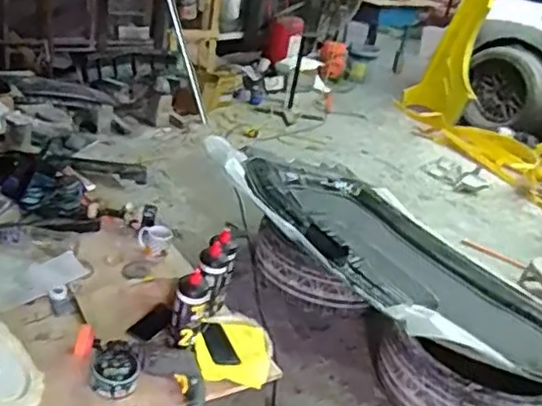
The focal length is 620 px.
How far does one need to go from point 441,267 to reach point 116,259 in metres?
1.24

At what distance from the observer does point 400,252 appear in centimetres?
251.2

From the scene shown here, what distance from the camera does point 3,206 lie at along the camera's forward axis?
206.9cm

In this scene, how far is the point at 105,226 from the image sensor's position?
2084 mm

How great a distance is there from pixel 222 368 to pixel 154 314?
28.5cm

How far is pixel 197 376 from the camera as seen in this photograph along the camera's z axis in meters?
1.54

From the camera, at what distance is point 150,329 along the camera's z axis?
172.5cm

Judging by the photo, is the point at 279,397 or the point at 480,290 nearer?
the point at 279,397

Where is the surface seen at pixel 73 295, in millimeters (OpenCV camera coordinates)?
(-578, 271, 1753)

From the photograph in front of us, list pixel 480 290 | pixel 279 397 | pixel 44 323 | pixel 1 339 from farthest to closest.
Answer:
1. pixel 480 290
2. pixel 279 397
3. pixel 44 323
4. pixel 1 339

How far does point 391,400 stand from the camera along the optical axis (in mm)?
2158

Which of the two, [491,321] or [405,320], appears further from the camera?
[491,321]

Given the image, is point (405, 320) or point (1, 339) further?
point (405, 320)

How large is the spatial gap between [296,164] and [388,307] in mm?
1206

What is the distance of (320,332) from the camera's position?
2.46 meters

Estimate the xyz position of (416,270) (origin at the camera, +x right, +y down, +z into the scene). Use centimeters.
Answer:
(52.9, 25.2, 238.9)

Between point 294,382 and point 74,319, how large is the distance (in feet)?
2.91

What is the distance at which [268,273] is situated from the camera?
8.634 ft

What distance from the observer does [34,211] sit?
2.10 m

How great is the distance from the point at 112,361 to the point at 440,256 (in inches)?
60.28

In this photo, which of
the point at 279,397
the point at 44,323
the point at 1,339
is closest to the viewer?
the point at 1,339

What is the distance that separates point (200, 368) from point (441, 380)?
2.777 feet

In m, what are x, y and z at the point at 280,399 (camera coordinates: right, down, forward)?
(0.025, 0.660, 2.106)
